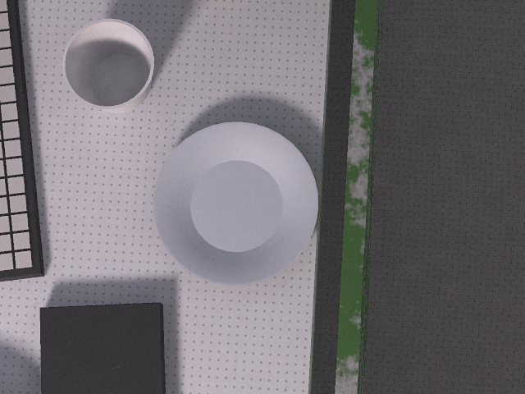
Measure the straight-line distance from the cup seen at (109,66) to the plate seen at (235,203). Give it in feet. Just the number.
0.6

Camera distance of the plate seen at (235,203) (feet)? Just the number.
6.0

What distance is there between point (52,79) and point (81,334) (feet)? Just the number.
0.9

